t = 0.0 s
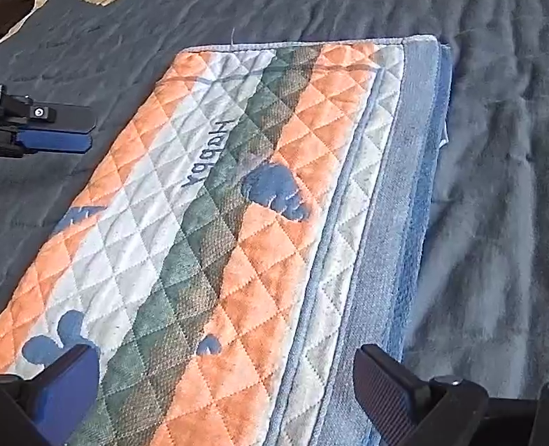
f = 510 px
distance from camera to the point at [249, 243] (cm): 27
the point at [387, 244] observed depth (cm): 25
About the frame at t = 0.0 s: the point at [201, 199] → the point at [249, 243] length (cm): 5
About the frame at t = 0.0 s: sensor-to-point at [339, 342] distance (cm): 22
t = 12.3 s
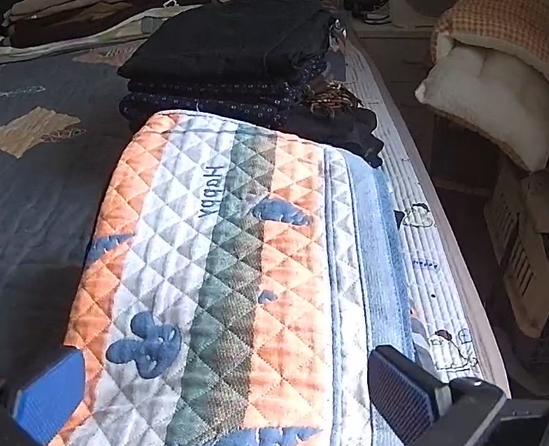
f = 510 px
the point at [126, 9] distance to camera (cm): 149
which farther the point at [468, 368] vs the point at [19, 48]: point at [19, 48]
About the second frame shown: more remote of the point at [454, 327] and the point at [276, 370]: point at [454, 327]
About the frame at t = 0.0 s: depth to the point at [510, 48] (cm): 33
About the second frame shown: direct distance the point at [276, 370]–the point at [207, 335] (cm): 5
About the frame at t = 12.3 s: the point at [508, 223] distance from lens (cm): 101
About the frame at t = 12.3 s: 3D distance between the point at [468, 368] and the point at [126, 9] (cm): 145
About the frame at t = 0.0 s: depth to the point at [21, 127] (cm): 33
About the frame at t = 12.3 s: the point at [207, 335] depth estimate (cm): 29
